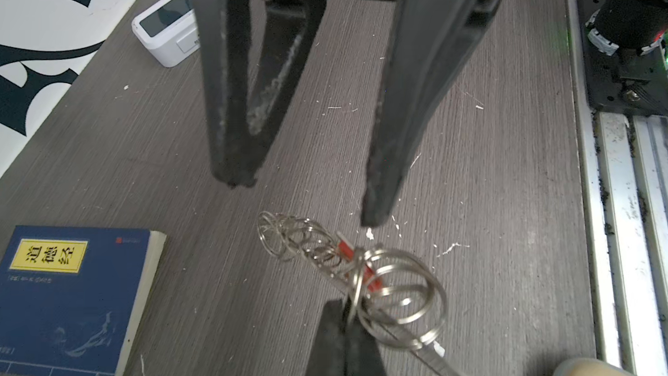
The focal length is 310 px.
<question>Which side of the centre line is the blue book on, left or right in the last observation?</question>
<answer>left</answer>
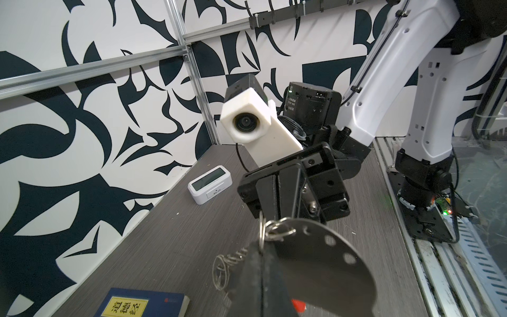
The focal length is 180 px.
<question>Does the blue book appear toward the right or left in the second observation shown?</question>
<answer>left</answer>
